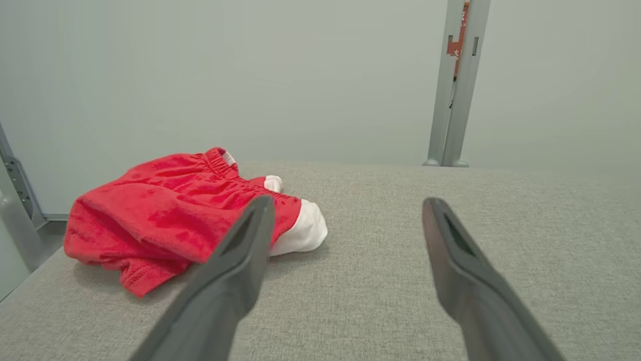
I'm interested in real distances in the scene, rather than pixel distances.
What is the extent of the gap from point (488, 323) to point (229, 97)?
0.75m

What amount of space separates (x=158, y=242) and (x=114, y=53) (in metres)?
0.63

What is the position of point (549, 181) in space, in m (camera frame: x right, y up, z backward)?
(0.278, -0.002, -0.420)

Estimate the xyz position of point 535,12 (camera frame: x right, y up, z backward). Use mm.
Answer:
(398, 311, -646)

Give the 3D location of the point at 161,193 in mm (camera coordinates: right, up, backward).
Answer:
(-128, -11, -296)

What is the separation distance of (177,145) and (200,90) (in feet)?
0.46

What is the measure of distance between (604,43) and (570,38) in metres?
0.07

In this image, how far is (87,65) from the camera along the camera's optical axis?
74.3 cm

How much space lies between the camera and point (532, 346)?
5.8 cm

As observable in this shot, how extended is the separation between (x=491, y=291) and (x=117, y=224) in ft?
0.93

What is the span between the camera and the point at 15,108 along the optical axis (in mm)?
793

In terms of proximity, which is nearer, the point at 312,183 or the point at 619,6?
the point at 312,183

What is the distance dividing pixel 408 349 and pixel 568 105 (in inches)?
28.33

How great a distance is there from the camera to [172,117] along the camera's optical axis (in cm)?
78.5

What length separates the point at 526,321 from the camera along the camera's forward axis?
0.207 feet

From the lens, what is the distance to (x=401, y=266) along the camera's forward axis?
0.29m

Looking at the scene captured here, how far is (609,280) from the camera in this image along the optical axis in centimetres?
26.5

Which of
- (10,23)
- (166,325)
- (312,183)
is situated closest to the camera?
(166,325)

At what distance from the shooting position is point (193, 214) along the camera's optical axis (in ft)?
0.90

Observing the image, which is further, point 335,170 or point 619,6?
point 619,6

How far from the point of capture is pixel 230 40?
71.0cm

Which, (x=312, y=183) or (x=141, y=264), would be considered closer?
(x=141, y=264)

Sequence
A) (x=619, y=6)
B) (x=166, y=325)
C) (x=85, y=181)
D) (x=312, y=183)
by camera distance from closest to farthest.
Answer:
(x=166, y=325) → (x=312, y=183) → (x=619, y=6) → (x=85, y=181)
